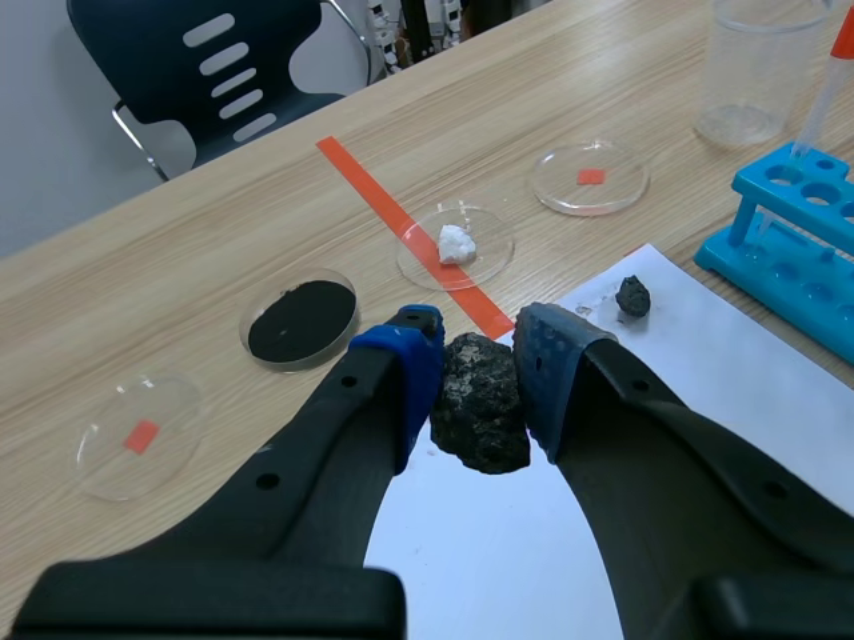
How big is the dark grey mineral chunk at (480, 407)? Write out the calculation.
Real size ≈ 3.7 cm
Edge pixels: (480, 336), (480, 471)
Apparent size = 471 − 336 = 135 px
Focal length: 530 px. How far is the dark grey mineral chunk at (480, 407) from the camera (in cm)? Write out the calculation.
Distance = focal length × real size ÷ apparent size = 530 × 3.7 ÷ 135 = 14.5 cm
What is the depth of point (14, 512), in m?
0.334
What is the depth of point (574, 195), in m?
0.419
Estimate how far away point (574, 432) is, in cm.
11.6
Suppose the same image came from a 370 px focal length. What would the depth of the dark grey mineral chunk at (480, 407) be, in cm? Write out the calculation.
Distance = focal length × real size ÷ apparent size = 370 × 3.7 ÷ 135 = 10.1 cm
